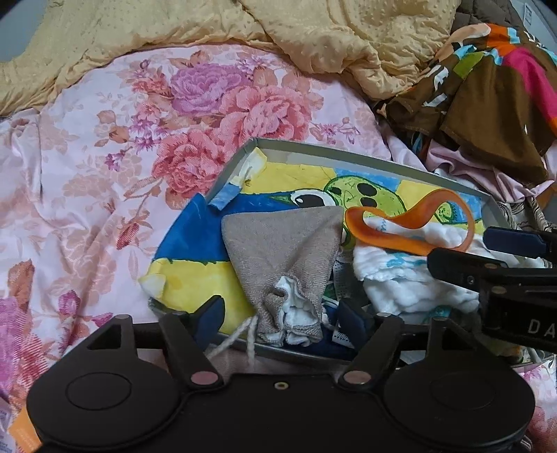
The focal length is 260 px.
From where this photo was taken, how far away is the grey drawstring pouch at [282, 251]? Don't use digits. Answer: nineteen centimetres
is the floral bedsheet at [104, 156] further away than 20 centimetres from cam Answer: yep
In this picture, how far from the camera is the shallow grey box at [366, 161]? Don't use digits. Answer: thirty-two centimetres
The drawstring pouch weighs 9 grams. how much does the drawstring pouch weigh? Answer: The drawstring pouch weighs 9 grams.
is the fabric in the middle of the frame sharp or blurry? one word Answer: Sharp
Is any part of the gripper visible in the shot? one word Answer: Yes
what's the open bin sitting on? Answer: The bin is sitting on a floral-patterned sheet.
